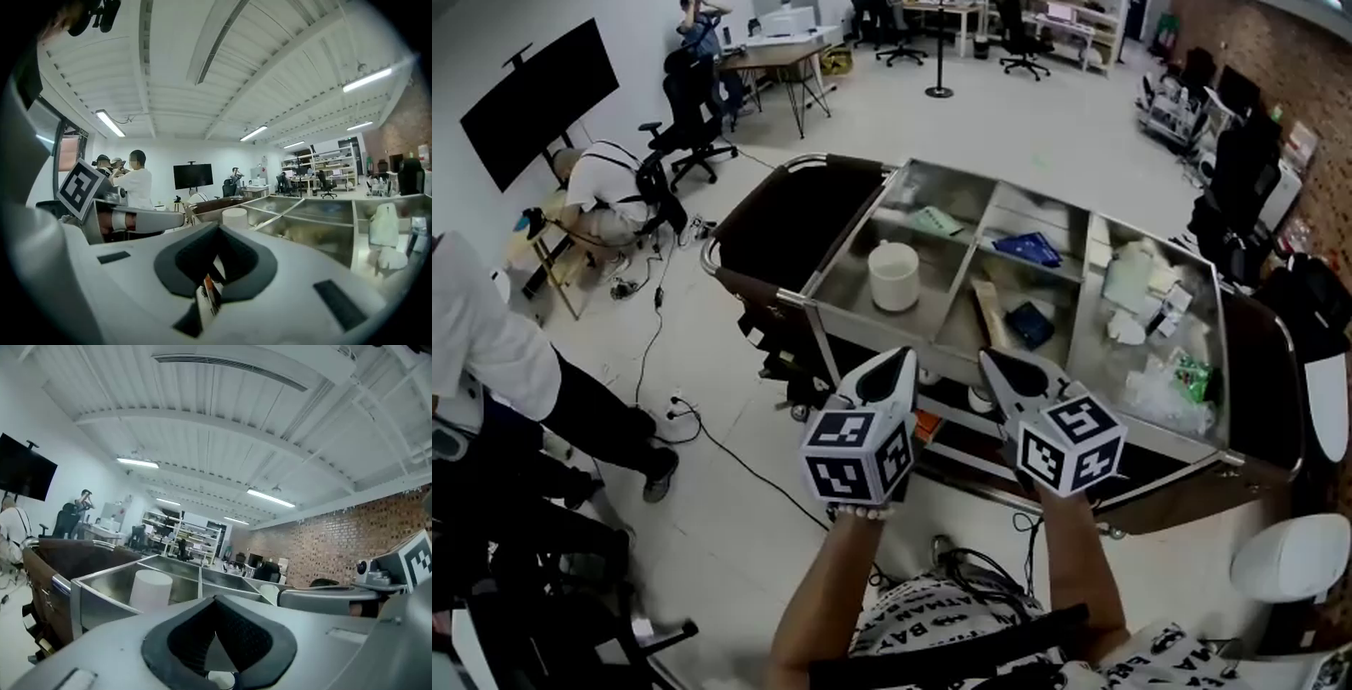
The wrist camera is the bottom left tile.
Query: Which is the far one, the cup at 151,589 or the point at 170,464? Use a full sentence.
Result: Measured from the camera, the farther of the cup at 151,589 and the point at 170,464 is the point at 170,464.
Query: Does the gap between the lens and the point at 249,417 exceed 0.59 metres? Answer yes or no.
Result: Yes
Query: is the point at 135,503 nearer to camera compared to the point at 175,443
Answer yes or no.
Result: No
